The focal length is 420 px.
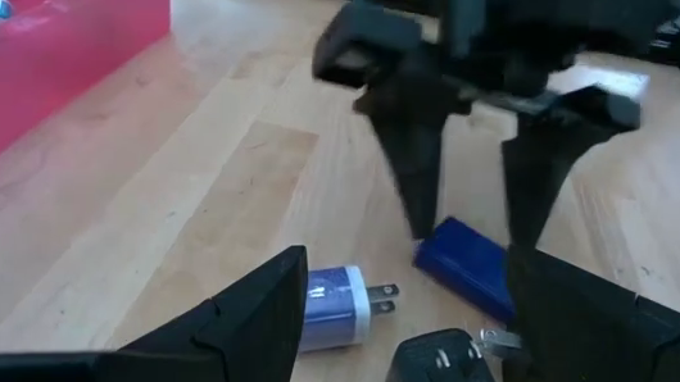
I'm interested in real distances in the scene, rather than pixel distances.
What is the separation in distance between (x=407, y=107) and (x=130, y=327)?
0.157 meters

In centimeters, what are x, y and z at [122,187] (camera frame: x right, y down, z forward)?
(-12.5, -0.2, 24.8)

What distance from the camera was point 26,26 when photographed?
0.251 m

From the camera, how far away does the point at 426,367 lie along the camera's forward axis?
14.7cm

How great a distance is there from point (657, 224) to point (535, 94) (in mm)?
143

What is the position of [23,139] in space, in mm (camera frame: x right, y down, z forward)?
(-197, -33, 271)

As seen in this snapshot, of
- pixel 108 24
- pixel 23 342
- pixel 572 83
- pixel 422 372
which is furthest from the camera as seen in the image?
pixel 572 83

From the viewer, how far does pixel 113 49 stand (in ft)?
1.075

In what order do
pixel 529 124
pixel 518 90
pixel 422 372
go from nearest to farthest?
pixel 422 372 < pixel 518 90 < pixel 529 124

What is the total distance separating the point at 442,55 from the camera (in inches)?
7.60

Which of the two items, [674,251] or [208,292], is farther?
[674,251]

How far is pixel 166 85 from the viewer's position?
330 mm

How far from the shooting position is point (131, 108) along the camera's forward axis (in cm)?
30.3

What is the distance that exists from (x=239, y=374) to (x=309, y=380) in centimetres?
12.2

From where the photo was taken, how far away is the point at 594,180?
0.962 ft

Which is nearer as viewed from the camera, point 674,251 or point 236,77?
point 674,251

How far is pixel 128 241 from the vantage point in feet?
0.723

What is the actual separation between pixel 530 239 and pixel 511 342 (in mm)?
63

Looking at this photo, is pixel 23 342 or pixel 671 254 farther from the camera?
pixel 671 254

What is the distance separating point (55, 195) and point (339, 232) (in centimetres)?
15.9

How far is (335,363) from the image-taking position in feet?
0.600

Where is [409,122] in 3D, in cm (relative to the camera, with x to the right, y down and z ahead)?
(3.3, -3.2, 19.3)

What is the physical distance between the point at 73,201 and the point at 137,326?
9.2 cm
